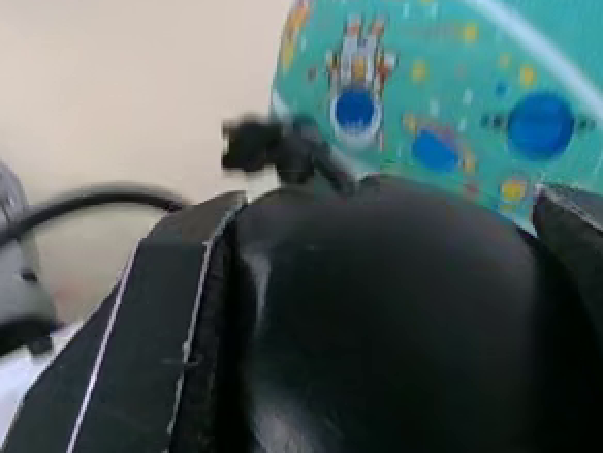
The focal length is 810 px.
Range to the spot at pixel 445,224?
A) 41 millimeters B) 81 millimeters
Answer: B
Range to the spot at pixel 401,286?
A) 74 millimeters B) 151 millimeters C) 52 millimeters D) 105 millimeters
Answer: A
Range to the spot at pixel 186,274?
A) 71 millimeters B) 50 millimeters C) 102 millimeters D) 35 millimeters
Answer: A
Range to the spot at pixel 467,315?
A) 166 millimeters B) 72 millimeters C) 252 millimeters D) 110 millimeters
Answer: B
